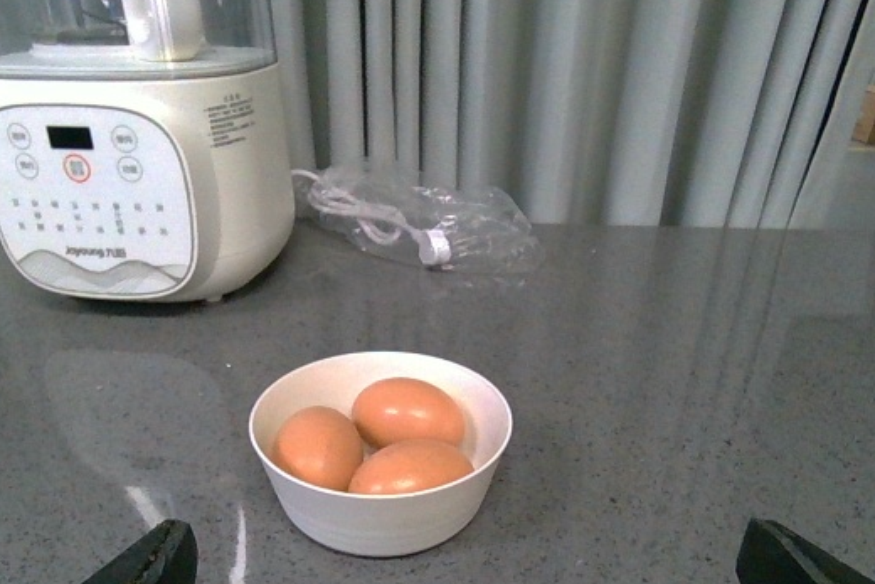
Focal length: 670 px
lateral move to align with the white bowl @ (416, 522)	2 mm to the left
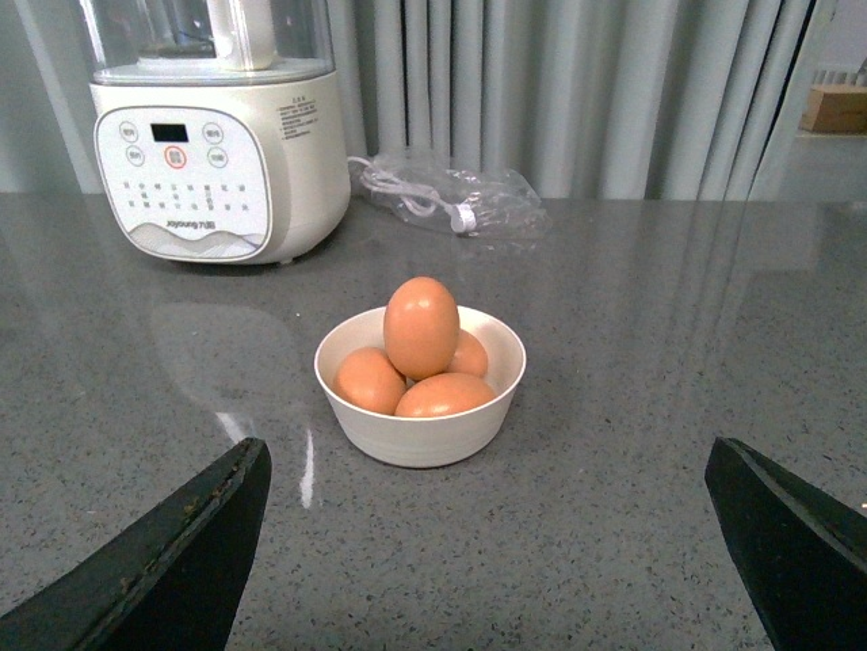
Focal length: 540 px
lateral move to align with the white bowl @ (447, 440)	2 mm to the left
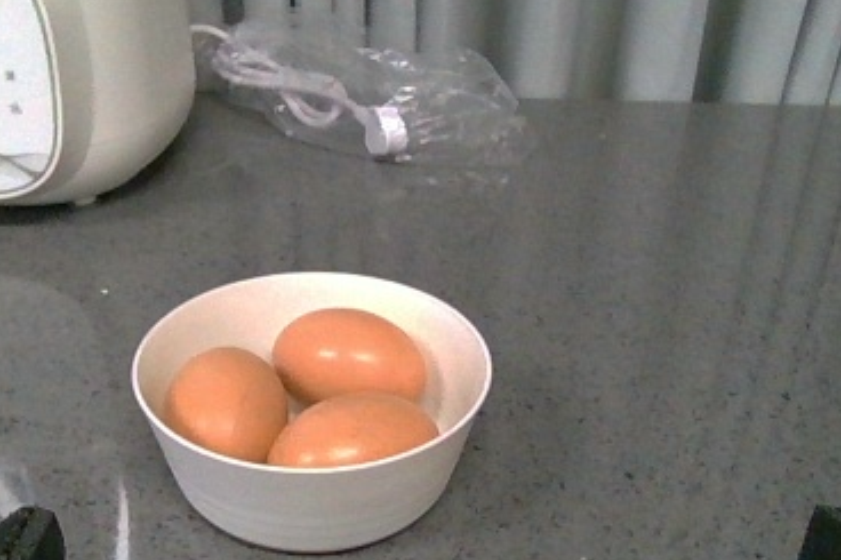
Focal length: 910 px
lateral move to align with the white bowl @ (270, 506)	29 mm to the left
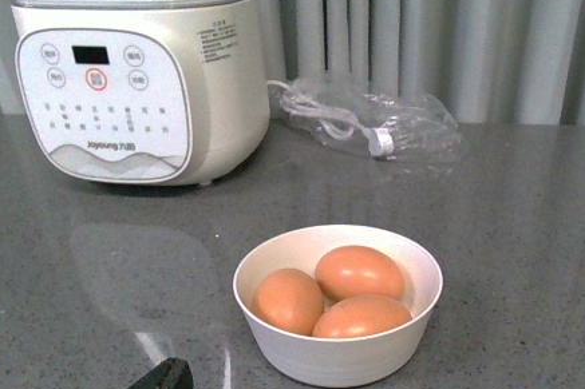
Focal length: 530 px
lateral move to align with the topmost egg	11 mm to the left
